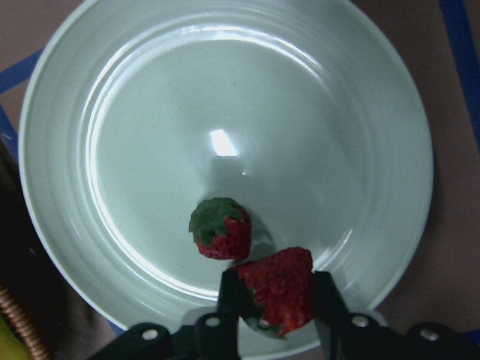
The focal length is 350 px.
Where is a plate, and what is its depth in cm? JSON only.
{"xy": [279, 106], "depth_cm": 17.6}
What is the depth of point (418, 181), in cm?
15.8
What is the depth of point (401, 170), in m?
0.16
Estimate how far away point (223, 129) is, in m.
0.18
